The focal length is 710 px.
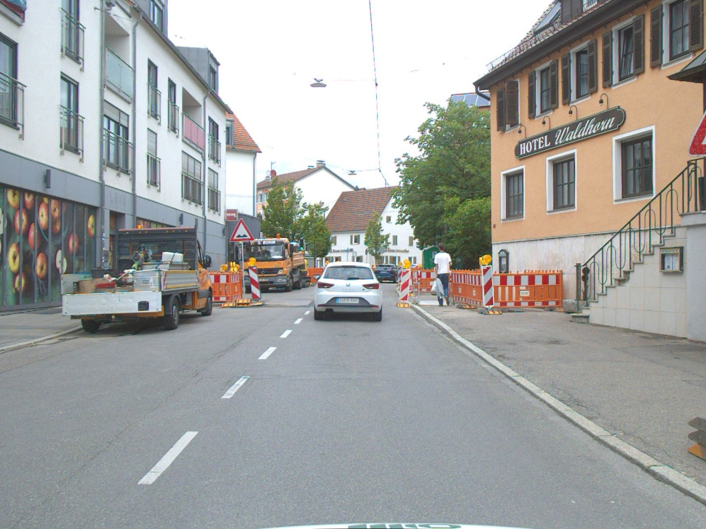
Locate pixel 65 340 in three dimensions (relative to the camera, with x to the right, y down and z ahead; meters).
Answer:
(-5.79, 1.46, 14.48)

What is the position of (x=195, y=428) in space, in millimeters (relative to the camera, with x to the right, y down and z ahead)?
(-1428, 1424, 6513)

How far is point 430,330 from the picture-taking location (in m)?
15.8

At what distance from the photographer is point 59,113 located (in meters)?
21.3

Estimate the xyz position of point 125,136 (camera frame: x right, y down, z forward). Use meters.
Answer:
(-8.64, -4.65, 27.29)

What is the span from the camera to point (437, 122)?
123ft

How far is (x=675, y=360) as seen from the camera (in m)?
10.6

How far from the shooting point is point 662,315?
46.2ft

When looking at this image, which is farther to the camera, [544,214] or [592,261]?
[544,214]

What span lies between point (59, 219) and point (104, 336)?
25.7 feet

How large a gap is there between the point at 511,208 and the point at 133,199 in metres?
14.3

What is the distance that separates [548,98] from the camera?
70.2 ft

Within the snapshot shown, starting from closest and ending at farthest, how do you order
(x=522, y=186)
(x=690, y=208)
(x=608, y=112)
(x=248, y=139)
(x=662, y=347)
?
(x=662, y=347) → (x=690, y=208) → (x=608, y=112) → (x=522, y=186) → (x=248, y=139)

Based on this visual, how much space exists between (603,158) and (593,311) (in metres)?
4.34

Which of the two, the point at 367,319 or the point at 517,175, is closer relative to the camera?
the point at 367,319

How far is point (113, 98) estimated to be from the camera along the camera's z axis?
25.7 metres

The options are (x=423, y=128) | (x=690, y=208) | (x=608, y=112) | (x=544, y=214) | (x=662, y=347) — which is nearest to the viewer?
(x=662, y=347)

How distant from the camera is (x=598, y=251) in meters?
18.6

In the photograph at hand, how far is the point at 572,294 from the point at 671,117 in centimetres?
557

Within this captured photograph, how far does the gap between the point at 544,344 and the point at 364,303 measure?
538cm

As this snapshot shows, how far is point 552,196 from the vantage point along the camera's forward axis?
68.3 feet

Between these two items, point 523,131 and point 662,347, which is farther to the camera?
point 523,131

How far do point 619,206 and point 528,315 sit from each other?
11.4 feet
